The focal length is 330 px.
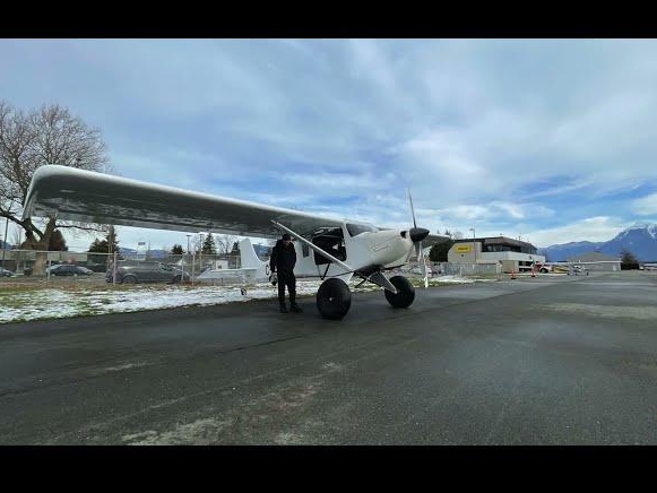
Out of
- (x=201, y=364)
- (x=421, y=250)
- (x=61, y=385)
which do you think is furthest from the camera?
(x=421, y=250)

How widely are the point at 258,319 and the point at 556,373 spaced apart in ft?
19.4

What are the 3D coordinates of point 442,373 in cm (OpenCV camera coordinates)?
(130, 144, 371)

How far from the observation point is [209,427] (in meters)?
2.44

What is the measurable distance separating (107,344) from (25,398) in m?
2.39

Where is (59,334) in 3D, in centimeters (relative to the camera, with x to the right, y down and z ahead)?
(-490, 160, 623)

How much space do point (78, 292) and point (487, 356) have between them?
1622 cm

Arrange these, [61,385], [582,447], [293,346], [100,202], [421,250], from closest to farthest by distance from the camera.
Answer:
[582,447] < [61,385] < [293,346] < [100,202] < [421,250]

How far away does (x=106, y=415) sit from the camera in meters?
2.70

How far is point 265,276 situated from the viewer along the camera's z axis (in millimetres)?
14317

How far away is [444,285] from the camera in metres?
21.4

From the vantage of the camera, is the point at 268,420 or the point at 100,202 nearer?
the point at 268,420

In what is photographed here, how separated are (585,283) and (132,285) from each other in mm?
30806

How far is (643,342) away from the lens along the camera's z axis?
5208 mm

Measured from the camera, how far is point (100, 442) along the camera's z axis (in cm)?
223

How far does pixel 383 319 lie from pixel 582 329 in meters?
3.96

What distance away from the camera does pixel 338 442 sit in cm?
219

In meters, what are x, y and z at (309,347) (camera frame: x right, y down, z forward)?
(-0.28, 1.53, 5.02)

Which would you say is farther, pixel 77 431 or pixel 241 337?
pixel 241 337

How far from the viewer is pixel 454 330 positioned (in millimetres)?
6315

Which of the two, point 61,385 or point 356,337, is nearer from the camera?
point 61,385

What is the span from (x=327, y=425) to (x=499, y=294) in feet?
47.3

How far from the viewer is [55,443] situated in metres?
2.24
